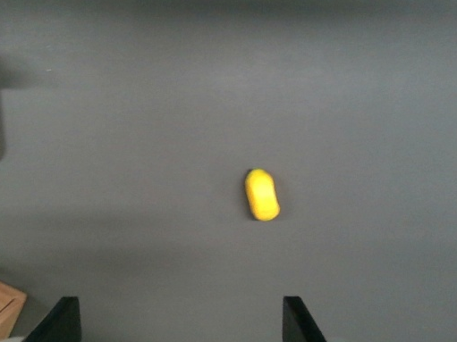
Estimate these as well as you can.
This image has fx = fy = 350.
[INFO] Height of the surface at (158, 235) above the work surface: 0.0 centimetres.
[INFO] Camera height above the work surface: 57.3 centimetres.
